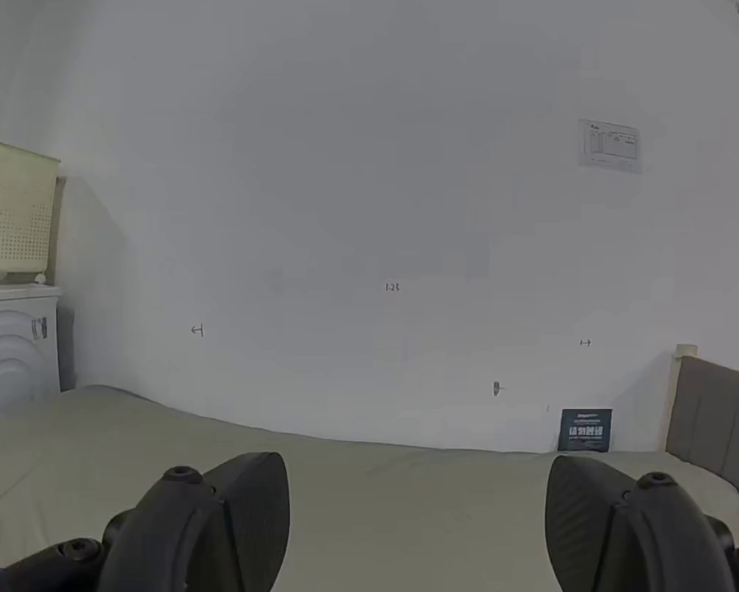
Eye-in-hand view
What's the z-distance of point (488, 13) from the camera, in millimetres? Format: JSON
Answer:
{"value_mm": 1141}
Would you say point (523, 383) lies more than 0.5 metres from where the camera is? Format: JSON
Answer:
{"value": true}
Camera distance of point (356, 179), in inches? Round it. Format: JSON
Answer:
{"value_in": 48}
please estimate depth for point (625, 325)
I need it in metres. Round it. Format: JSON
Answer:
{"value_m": 1.11}
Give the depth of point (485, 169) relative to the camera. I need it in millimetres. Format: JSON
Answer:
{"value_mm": 1166}
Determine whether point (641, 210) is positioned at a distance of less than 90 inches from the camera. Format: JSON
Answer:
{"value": true}
